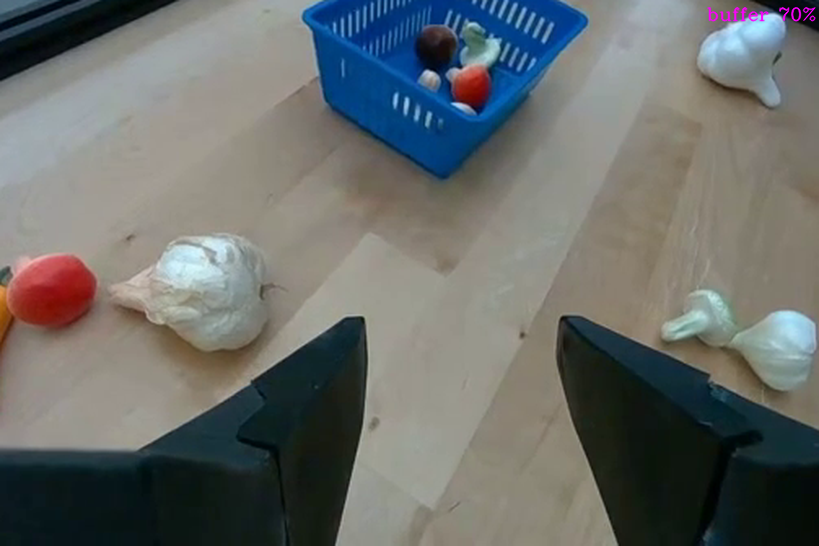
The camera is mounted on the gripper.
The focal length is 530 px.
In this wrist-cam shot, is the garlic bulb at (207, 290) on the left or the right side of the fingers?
The garlic bulb at (207, 290)? left.
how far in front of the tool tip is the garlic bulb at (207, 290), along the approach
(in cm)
Estimated 7.5 centimeters.
